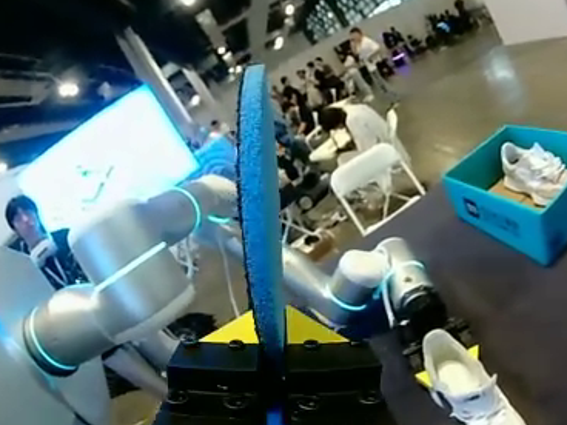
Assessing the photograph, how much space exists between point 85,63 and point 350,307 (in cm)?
644.7

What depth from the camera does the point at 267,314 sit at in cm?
8.6

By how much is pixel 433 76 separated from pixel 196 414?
21.759ft

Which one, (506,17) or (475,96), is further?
(506,17)

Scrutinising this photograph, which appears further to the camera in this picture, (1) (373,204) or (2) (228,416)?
(1) (373,204)

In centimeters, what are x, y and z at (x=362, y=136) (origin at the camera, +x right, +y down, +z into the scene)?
(56.7, -53.7, 221.4)

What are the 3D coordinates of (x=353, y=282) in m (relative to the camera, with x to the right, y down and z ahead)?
(0.143, 0.144, 0.641)

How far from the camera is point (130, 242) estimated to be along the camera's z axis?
388 mm

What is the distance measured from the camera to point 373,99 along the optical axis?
6176 millimetres

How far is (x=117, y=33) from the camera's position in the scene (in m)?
4.847

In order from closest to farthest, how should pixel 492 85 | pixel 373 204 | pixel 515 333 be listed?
pixel 515 333
pixel 373 204
pixel 492 85

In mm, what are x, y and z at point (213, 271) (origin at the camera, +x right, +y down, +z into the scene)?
(-879, 756, 3988)

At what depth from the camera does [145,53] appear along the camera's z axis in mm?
5247

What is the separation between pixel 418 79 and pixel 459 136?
334.2cm

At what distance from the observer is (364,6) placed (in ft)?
20.712

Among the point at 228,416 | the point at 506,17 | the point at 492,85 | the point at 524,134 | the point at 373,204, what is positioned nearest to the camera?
the point at 228,416

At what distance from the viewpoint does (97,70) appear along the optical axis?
5.099m

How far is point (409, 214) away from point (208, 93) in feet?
20.489

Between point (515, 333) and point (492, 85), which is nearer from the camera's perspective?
point (515, 333)

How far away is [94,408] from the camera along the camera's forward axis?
0.411 metres

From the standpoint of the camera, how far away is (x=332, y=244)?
2.828m

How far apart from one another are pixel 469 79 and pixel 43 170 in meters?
5.644

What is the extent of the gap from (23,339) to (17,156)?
5.951 metres
